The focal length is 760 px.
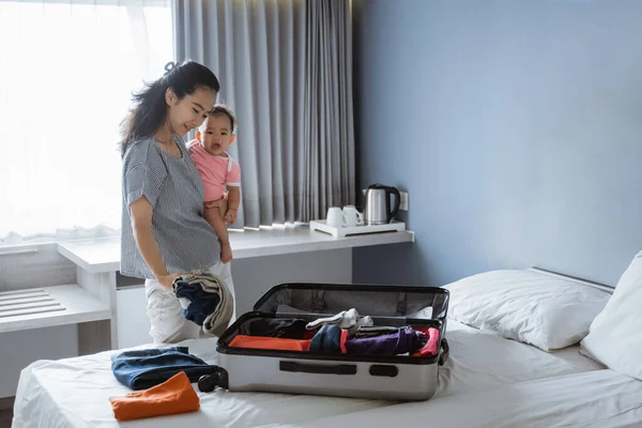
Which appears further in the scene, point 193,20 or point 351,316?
point 193,20

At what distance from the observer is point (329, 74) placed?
3914 millimetres

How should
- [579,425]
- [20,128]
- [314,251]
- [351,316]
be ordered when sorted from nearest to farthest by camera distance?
1. [579,425]
2. [351,316]
3. [20,128]
4. [314,251]

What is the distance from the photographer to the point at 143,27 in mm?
3500

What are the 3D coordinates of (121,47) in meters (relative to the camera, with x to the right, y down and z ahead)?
(-0.92, -0.76, 3.48)

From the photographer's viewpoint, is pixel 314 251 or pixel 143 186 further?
pixel 314 251

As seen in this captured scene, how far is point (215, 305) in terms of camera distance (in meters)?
2.27

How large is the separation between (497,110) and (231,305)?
1.47 metres

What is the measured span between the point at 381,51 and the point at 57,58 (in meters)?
1.56

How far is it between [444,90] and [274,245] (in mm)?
1041

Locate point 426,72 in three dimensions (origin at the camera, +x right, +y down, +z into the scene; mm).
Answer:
(492, -662, 3539)

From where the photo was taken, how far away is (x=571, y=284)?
2.63 m

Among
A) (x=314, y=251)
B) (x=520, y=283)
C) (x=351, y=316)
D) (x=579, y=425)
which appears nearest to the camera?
(x=579, y=425)

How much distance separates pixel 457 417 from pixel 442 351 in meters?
0.40

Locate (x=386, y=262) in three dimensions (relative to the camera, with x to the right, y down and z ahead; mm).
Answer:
(342, 253, 3938)

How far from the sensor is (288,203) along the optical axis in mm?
3943

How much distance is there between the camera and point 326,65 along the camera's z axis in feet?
12.8

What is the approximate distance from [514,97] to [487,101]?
160 millimetres

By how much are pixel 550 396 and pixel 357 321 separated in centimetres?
58

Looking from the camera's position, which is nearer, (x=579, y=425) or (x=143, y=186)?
(x=579, y=425)

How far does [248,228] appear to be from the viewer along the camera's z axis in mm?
3859

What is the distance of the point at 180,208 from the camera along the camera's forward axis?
243cm

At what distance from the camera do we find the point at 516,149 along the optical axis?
10.0ft
